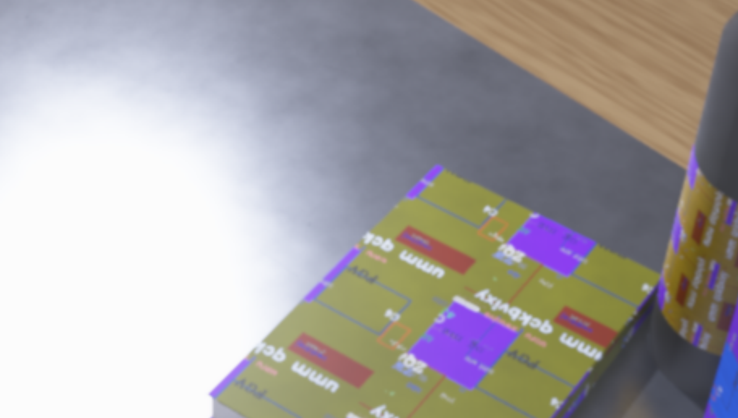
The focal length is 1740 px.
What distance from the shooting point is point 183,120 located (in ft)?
3.93

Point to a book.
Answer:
(436,360)

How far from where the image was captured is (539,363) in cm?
102.3

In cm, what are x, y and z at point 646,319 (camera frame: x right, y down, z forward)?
(17.2, 6.9, 108.6)

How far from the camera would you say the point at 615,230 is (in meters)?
1.14

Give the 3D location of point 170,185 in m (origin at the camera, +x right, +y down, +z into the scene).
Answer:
(-0.131, -0.015, 1.149)

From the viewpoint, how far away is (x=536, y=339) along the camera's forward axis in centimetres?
103.7

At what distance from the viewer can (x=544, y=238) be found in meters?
1.10

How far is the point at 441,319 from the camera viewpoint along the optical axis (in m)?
1.04

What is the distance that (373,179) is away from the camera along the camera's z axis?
3.823 ft

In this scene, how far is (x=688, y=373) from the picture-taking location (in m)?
1.03
